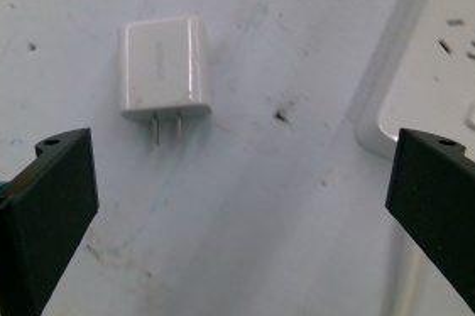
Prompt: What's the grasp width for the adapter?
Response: 4.5 centimeters.

